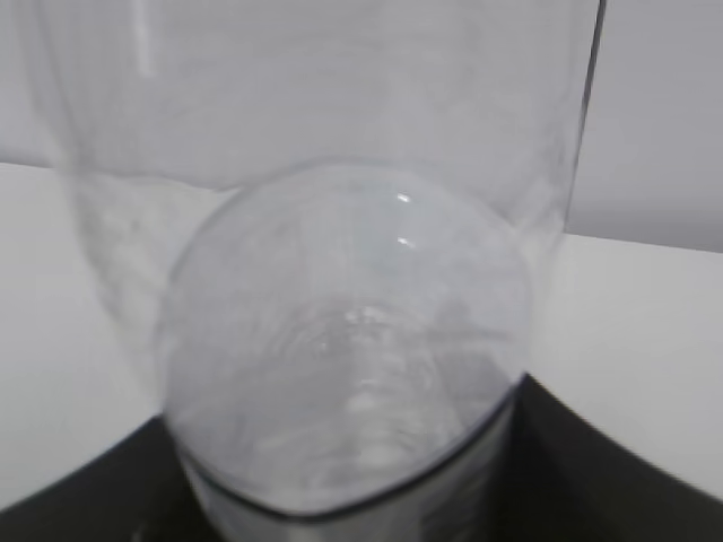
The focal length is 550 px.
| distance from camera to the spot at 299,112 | 382 millimetres |
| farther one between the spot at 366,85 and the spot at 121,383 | the spot at 366,85 |
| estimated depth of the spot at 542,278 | 333 millimetres |
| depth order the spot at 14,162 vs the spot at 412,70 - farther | the spot at 14,162 |
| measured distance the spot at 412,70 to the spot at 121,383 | 247 millimetres |
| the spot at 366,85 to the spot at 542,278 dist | 165 millimetres |
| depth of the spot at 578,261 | 344 millimetres |
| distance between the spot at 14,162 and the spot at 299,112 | 317 millimetres |
